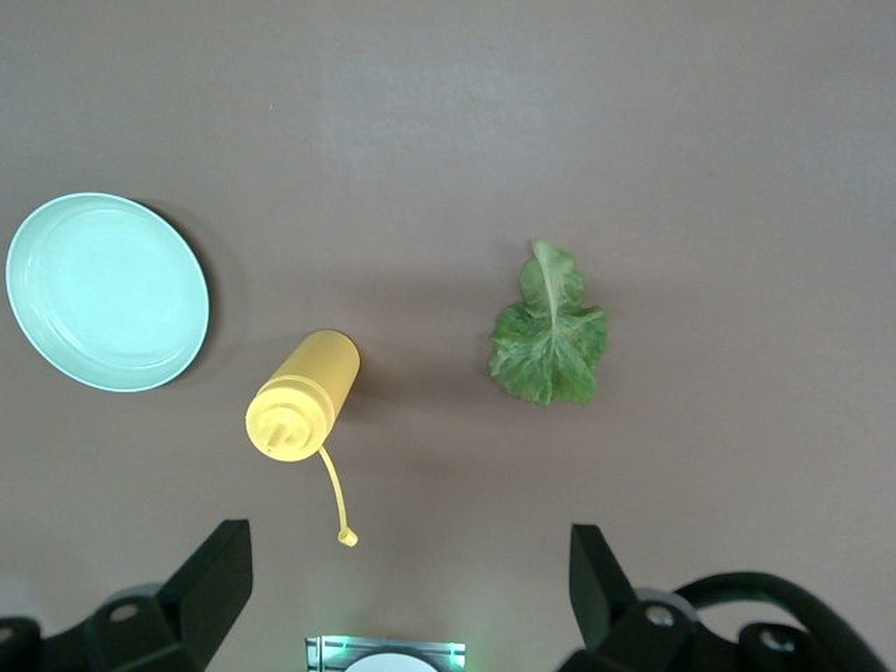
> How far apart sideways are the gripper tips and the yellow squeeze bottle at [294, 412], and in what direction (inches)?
left: 4.0in
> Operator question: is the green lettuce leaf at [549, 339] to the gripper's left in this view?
no
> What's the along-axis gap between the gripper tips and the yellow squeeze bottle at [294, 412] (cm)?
23.1cm
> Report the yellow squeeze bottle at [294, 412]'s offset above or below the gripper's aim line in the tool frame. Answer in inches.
down: 0.8in
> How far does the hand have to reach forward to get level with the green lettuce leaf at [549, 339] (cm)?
37.5cm
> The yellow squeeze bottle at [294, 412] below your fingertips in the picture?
no
